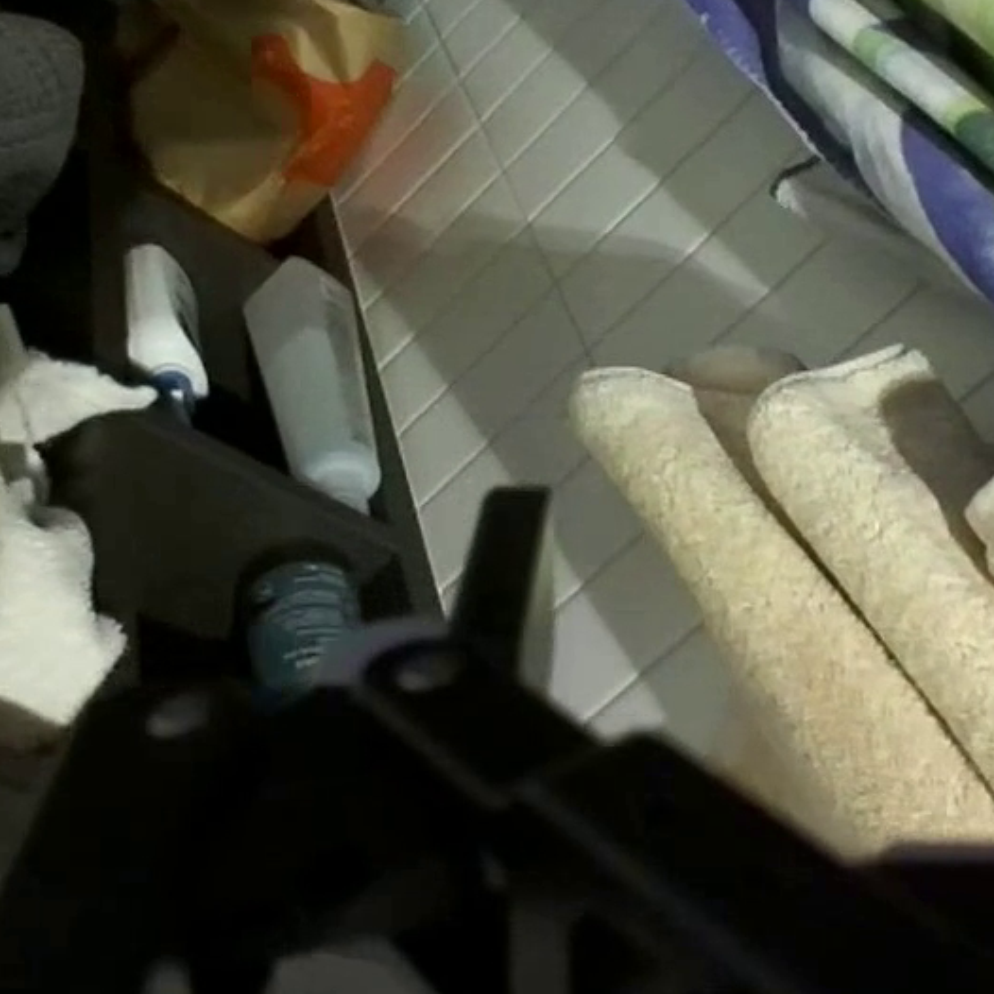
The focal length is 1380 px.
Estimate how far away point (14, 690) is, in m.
0.55
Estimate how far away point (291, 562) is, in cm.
82.4
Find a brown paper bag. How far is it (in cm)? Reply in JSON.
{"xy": [259, 46], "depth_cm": 100.9}
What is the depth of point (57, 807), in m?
0.10
